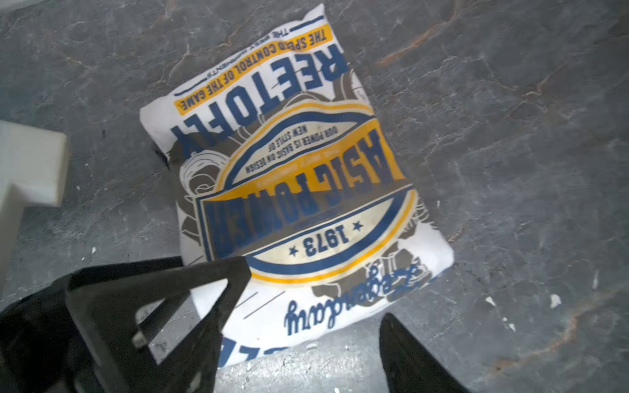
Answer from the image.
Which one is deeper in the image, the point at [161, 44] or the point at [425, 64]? The point at [161, 44]
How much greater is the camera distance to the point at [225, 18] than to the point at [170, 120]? ~1.6 inches
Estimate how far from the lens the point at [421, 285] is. ~6.2 inches
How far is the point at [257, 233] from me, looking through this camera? ~6.6 inches
